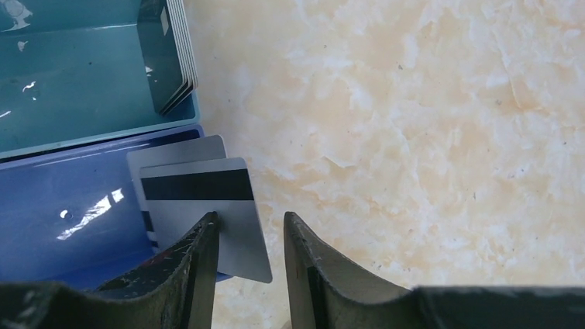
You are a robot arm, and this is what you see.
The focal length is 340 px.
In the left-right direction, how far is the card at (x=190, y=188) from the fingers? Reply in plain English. Close to 1.1 inches to the left.
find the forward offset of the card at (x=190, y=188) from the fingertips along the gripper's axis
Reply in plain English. 0.4 inches in the pointing direction.
